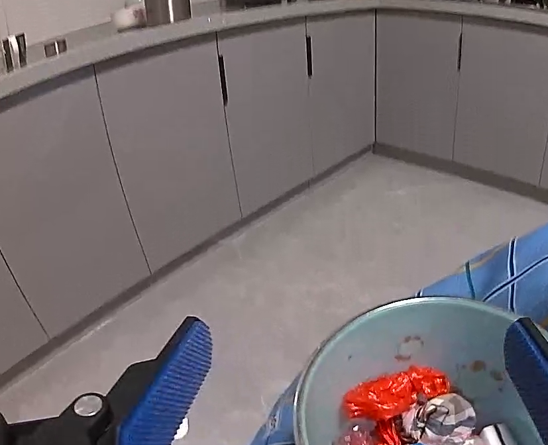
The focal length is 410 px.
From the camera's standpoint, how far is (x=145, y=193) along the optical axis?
1.137m

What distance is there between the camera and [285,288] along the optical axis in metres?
1.250

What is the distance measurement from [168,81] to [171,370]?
108.4 centimetres

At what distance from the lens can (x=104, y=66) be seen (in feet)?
2.984

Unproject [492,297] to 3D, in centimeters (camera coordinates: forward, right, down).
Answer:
(41.2, 24.4, 8.8)

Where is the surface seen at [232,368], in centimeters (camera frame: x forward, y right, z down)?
(101.9, -11.9, 37.7)

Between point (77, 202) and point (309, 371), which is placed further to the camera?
point (77, 202)

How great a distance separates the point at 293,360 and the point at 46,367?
0.749 m

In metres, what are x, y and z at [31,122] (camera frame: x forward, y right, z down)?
(0.825, -0.586, -0.223)

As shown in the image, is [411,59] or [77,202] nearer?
[77,202]

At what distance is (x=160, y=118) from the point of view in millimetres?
1087

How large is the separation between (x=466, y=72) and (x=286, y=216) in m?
0.915

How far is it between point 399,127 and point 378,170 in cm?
22.4

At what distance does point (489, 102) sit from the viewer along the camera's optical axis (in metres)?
1.390

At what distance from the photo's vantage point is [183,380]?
0.335 ft

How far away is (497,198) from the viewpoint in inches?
59.34

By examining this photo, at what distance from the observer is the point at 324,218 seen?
1.536 m

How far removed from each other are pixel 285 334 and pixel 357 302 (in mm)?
229

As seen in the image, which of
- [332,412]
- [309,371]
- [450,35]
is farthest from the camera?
[450,35]

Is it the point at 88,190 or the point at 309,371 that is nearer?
the point at 309,371

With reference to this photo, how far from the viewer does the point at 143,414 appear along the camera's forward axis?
81 mm

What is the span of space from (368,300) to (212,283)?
0.495 metres

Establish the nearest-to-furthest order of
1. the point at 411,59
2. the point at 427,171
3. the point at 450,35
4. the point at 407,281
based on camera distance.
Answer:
the point at 407,281
the point at 450,35
the point at 411,59
the point at 427,171
